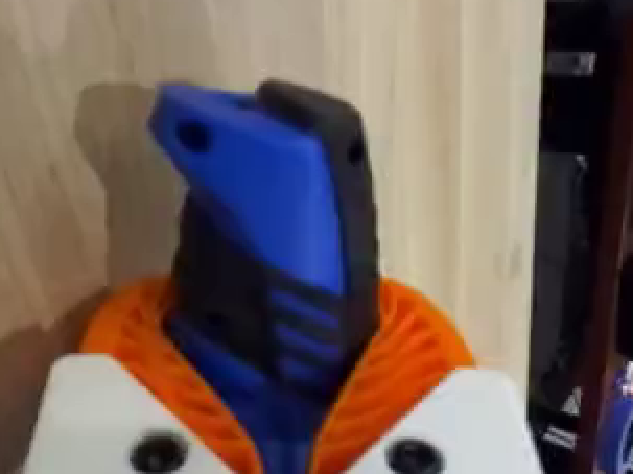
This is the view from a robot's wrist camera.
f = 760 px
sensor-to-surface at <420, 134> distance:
31 cm
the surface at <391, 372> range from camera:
15 cm
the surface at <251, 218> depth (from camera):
17 cm
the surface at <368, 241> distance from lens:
17 cm
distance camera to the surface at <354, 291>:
17 cm
